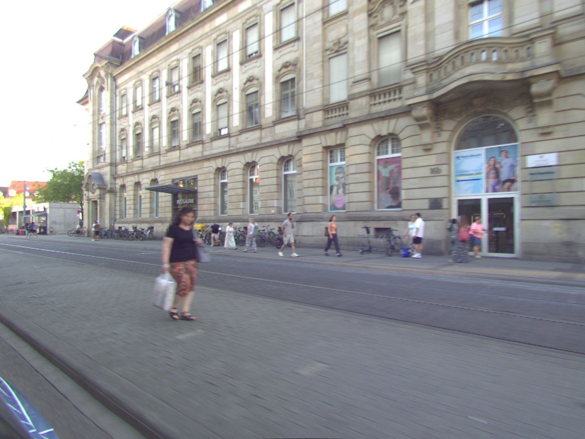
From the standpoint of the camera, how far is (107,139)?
131ft

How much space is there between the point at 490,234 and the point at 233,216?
16.8 meters

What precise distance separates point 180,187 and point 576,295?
3000 centimetres

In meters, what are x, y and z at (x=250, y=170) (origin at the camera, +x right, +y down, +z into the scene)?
(-2.90, -3.31, 25.58)

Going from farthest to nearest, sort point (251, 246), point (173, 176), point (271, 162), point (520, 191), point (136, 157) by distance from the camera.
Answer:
1. point (136, 157)
2. point (173, 176)
3. point (271, 162)
4. point (251, 246)
5. point (520, 191)

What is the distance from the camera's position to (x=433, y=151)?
15349 mm

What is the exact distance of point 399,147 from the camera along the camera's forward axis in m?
16.9

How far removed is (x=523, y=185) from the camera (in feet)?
43.5

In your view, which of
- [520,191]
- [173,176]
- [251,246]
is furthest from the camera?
[173,176]

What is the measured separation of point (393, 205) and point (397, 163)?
192 cm

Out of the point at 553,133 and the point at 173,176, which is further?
the point at 173,176

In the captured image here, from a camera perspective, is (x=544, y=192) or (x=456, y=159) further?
(x=456, y=159)

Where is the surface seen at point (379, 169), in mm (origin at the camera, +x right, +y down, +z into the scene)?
(4268, -2385, 17712)

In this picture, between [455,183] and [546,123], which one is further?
[455,183]

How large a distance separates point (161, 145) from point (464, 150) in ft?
87.3

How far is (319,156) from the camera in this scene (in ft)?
65.4

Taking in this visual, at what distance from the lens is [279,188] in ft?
76.4

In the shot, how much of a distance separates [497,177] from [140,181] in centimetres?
3139

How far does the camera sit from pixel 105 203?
39867 mm

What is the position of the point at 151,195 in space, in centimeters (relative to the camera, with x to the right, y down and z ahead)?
(-1316, -220, 3469)

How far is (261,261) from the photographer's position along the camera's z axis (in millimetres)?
14264

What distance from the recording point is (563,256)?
1202 cm

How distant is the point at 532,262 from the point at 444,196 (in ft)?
14.0
